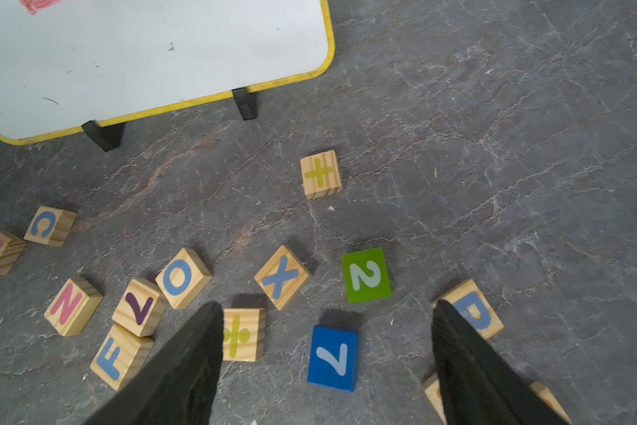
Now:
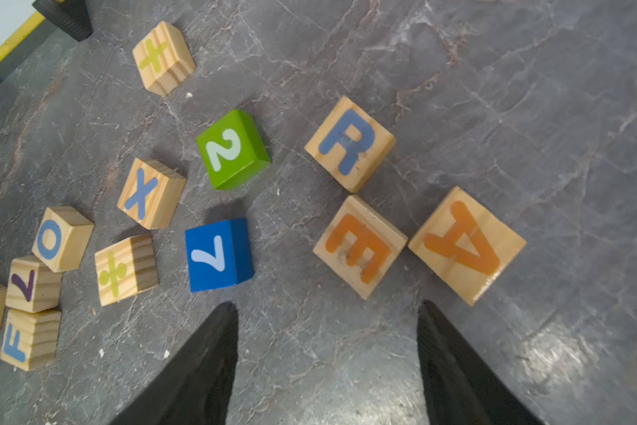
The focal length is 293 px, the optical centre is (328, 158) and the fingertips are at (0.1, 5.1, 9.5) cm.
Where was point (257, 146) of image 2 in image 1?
[388, 282]
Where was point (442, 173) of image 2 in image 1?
[528, 365]
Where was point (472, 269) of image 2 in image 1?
out of view
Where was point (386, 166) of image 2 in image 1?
[486, 341]
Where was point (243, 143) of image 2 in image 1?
[382, 278]
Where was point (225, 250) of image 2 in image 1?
[348, 359]
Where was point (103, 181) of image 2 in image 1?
[231, 242]
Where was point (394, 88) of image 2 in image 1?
[501, 283]
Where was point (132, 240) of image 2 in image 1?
[260, 312]
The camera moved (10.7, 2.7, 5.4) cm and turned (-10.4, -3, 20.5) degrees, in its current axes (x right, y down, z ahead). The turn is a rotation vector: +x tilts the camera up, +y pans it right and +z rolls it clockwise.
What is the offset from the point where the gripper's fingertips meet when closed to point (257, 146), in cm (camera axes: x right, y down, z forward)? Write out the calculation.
In image 1: (388, 282)
Lens distortion: small
Corrected for the turn = (388, 282) rotated by (10.4, 3, -20.5) degrees = (430, 196)
Disparity in x = 430 - 257 = 173 px
Pixels from centre = 430 - 328 = 102 px
Depth = (focal length · move right - pixels from centre · move ahead) / disparity = (293 · 10.7 - 102 · 5.4) / 173 = (3135.1 - 550.8) / 173 = 2584.3 / 173 = 14.9 cm
Right of the camera = (x - centre x) · depth / focal length = (257 - 328) · 14.9 / 293 = -3.6 cm
Down from the camera = (y - centre y) · depth / focal length = (146 - 158) · 14.9 / 293 = -0.6 cm
From the fingertips = (right, down, depth) - fingertips = (-3.6, -0.6, 14.9) - (0.1, 5.1, 9.5) = (-3.7, -5.7, 5.4) cm
Between the fingers? no
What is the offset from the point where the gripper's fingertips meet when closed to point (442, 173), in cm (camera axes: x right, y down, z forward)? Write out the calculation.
In image 1: (528, 365)
Lens distortion: small
Corrected for the turn = (528, 365) rotated by (10.4, 3, -20.5) degrees = (582, 223)
Disparity in x = 582 - 442 = 140 px
Pixels from centre = 582 - 328 = 254 px
Depth = (focal length · move right - pixels from centre · move ahead) / disparity = (293 · 10.7 - 254 · 5.4) / 140 = (3135.1 - 1371.6) / 140 = 1763.5 / 140 = 12.6 cm
Right of the camera = (x - centre x) · depth / focal length = (442 - 328) · 12.6 / 293 = 4.9 cm
Down from the camera = (y - centre y) · depth / focal length = (173 - 158) · 12.6 / 293 = 0.6 cm
From the fingertips = (right, down, depth) - fingertips = (4.9, 0.6, 12.6) - (0.1, 5.1, 9.5) = (4.8, -4.5, 3.1) cm
Between the fingers? no
